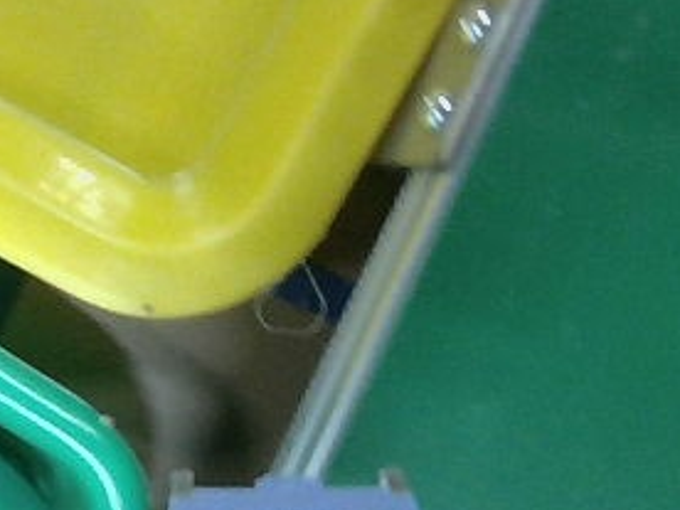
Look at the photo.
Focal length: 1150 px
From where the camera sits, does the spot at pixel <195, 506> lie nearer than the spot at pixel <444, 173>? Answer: Yes
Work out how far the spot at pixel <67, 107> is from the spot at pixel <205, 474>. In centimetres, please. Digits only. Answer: 8.7
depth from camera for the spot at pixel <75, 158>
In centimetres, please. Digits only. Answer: 22.7
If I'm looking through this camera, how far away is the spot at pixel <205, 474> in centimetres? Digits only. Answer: 25.4
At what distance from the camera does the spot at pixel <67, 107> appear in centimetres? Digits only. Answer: 23.4
